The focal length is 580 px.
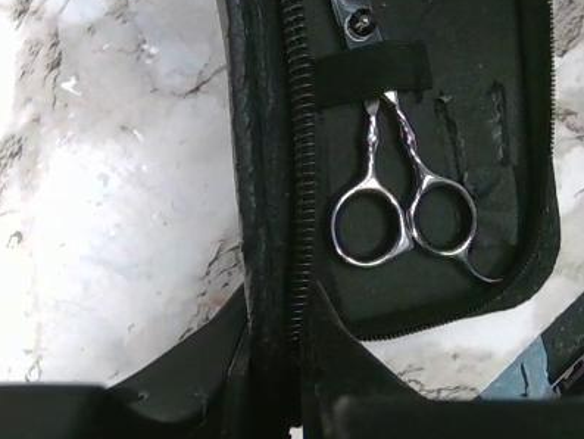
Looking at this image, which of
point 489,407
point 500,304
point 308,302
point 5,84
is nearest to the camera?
point 489,407

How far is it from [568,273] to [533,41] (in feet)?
0.28

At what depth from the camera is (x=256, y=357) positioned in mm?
97

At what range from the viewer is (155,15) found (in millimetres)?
186

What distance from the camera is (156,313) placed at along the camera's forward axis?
19.2 centimetres

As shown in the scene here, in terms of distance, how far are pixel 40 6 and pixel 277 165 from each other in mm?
121

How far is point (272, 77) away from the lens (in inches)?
4.19

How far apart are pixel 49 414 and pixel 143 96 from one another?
0.541 ft

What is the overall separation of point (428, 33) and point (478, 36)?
18mm

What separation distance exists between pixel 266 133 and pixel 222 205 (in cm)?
8.9

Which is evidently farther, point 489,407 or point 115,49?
point 115,49

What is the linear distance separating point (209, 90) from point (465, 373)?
0.13 meters

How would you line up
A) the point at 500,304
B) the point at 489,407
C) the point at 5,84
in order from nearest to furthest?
the point at 489,407, the point at 5,84, the point at 500,304

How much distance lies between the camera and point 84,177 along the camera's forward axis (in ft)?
0.61

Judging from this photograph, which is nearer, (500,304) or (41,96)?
(41,96)

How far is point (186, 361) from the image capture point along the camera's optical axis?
9.0 centimetres

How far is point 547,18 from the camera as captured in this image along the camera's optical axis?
0.19 metres

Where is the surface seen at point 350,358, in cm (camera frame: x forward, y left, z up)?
(9.2, -0.9, -2.2)

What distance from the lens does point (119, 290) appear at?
0.623ft

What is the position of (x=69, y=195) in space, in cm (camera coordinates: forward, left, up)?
(18.6, 7.1, 0.8)

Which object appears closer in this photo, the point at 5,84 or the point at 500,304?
the point at 5,84

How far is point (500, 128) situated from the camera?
7.75 inches

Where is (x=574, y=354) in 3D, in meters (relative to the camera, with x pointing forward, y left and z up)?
(0.225, -0.113, -0.054)
